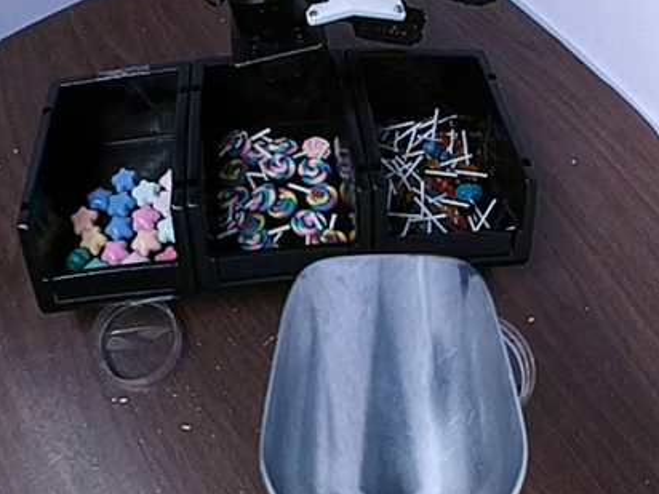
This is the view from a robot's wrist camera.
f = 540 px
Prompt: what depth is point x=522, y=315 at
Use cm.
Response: 39.8cm

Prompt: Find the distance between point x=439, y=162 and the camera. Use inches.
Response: 17.5in

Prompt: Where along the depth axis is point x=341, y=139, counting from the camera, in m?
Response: 0.413m

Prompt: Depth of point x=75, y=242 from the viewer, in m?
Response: 0.397m

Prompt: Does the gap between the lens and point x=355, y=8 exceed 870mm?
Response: no

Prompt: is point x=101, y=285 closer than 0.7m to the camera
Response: yes

